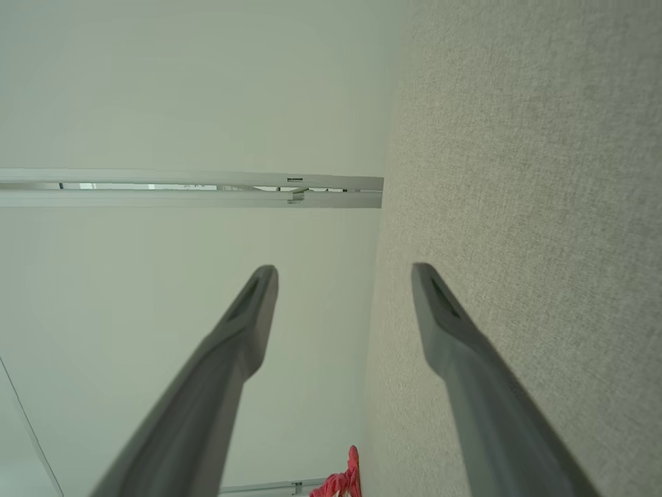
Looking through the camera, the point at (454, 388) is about 3 inches away.
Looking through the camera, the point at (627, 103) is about 5 inches away.
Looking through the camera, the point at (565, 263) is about 6 inches away.
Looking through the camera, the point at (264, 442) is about 42 inches away.
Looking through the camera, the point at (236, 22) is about 26 inches away.
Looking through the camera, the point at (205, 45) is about 26 inches away.
